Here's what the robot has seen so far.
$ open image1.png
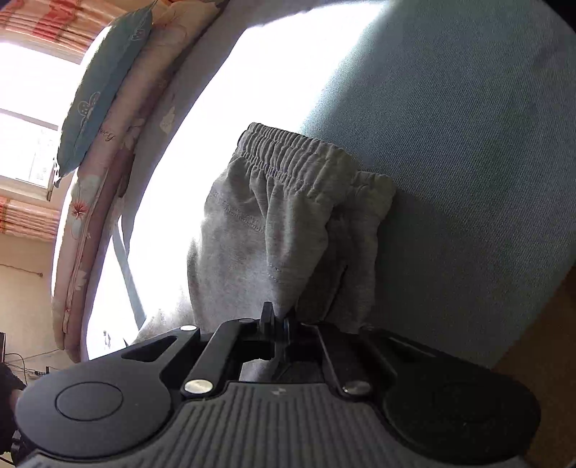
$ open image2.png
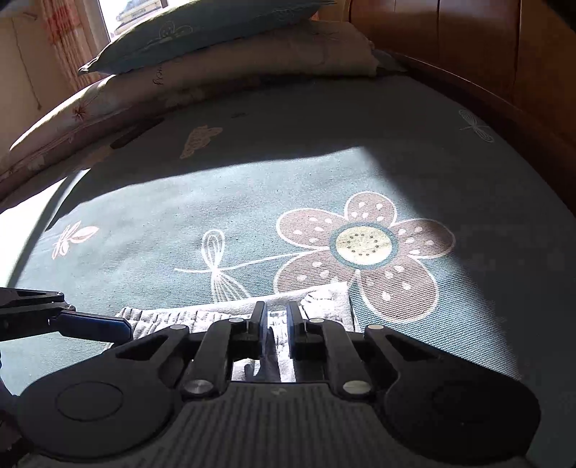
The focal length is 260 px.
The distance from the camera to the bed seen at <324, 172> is twenty-nine centimetres.
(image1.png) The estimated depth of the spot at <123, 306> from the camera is fifty-four centimetres.
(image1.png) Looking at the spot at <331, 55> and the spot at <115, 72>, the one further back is the spot at <115, 72>.
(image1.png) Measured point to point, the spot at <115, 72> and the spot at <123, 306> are seventy-three centimetres apart.
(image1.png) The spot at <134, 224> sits fifty-seven centimetres from the camera.
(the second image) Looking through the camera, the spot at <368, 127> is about thirty-five centimetres away.
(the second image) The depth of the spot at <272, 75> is fifty-nine centimetres.
